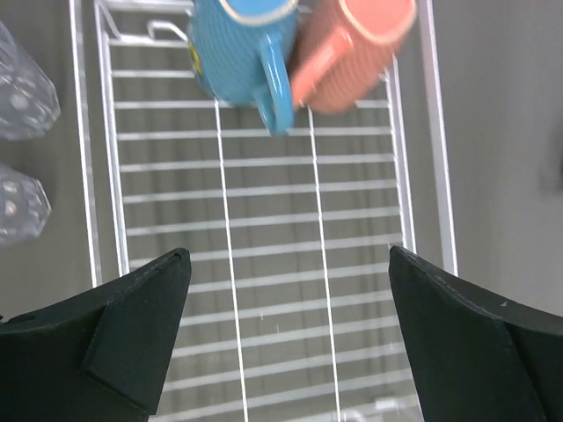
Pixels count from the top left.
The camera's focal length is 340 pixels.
The distance separating the surface at column 260, row 280 and the surface at column 180, row 112 is roughly 18.3 centimetres.
The distance separating the surface at column 376, row 220 and the surface at column 19, row 54 is roughly 34.5 centimetres.
The distance separating the surface at column 459, row 396 and the surface at column 208, row 289 is roughly 27.9 centimetres.
The range from the camera to the surface at column 459, row 396 is 8.6 centimetres.
In this image, the depth of the surface at column 180, row 112 is roughly 33.4 centimetres.
The scene depth at the surface at column 19, row 54 is 25.2 centimetres.
In camera coordinates, the surface at column 376, row 220 has a depth of 37.5 centimetres.
In this image, the depth of the surface at column 208, row 289 is roughly 33.6 centimetres.
